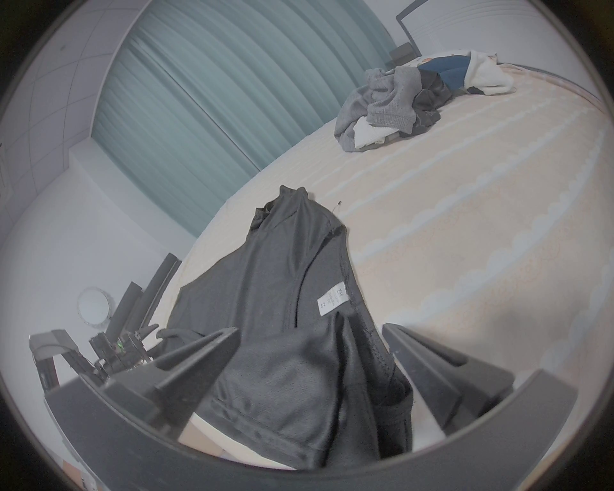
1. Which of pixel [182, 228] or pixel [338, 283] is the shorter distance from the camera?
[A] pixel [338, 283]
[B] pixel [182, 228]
A
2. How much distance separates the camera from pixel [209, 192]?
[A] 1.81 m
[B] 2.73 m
A
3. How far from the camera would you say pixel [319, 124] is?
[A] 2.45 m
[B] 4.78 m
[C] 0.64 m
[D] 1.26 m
D
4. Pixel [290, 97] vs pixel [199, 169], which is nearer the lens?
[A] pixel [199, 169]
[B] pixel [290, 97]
B
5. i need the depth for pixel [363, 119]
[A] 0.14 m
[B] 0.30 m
B
